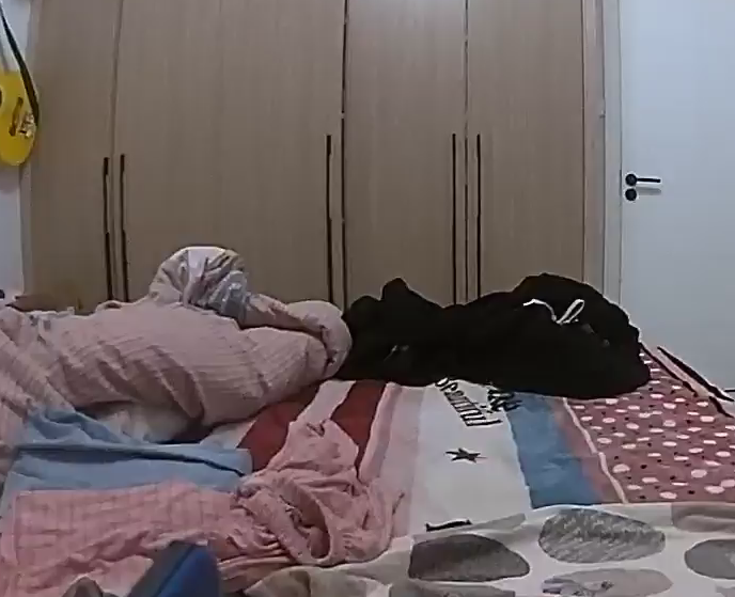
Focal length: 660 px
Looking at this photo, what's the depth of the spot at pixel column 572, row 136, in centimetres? roughly 216.0 centimetres
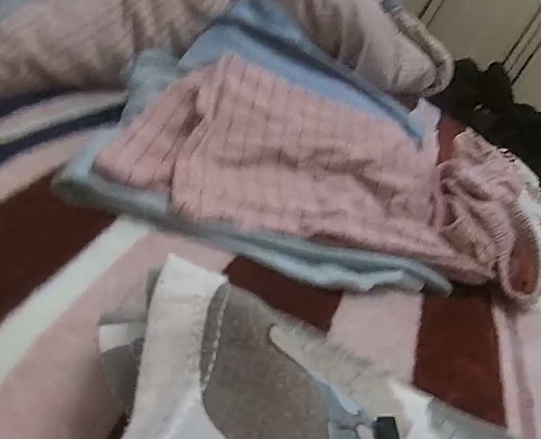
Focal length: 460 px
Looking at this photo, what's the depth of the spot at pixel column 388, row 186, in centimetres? roughly 37.9 centimetres
